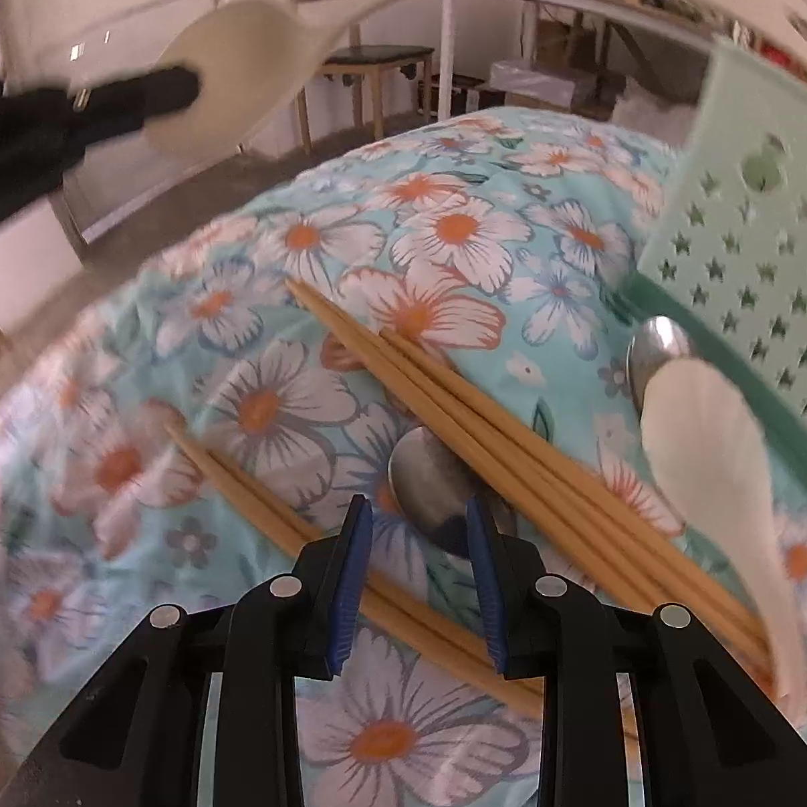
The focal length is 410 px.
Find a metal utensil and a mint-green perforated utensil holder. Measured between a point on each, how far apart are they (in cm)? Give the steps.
Metal utensil: at (432, 485), depth ≈ 13.1 cm
Mint-green perforated utensil holder: at (755, 259), depth ≈ 10.0 cm
Offset in the image plane ≈ 13.6 cm
Depth offset = 13.1 - 10.0 = 3.1 cm
Straight-line distance = √(offset in the image plane² + depth offset²) = √(13.6² + 3.1²) = 13.9 cm
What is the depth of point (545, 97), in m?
0.949
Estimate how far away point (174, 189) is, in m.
1.209
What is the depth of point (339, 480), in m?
0.133
